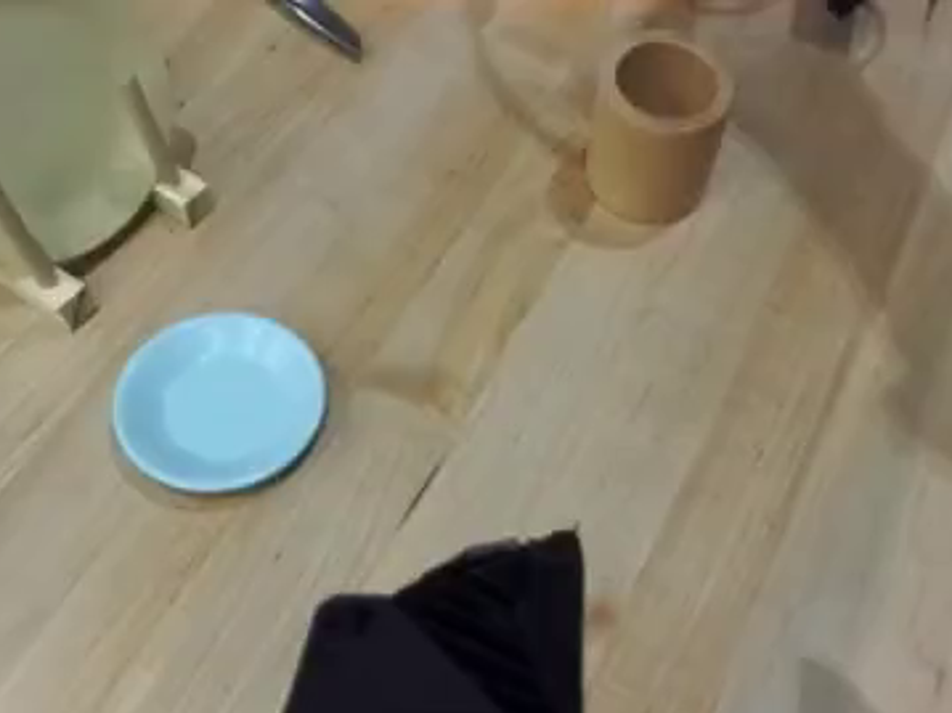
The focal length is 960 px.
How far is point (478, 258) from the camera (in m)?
0.422
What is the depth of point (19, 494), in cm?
35.6
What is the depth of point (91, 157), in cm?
37.2
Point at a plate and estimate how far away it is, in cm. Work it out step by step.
Position in the image: (218, 401)
Edge pixels: (115, 402), (324, 402)
Span in the image = 324 - 115 = 209 px
True span ≈ 7.7 cm
Distance = focal length · true span / span in the image = 960 · 7.7 / 209 = 35.4 cm
